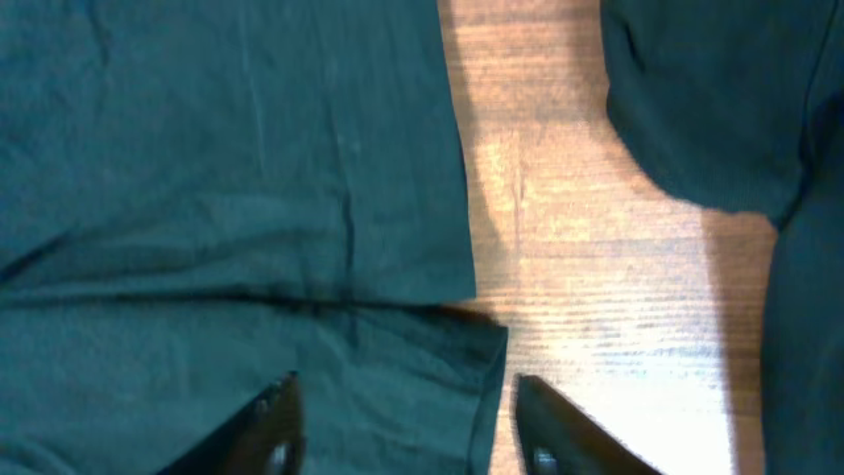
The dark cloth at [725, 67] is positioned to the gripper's right.
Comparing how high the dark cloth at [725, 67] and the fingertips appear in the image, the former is higher.
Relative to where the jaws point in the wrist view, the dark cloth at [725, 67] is 63 mm up.
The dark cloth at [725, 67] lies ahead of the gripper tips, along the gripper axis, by 95 mm.
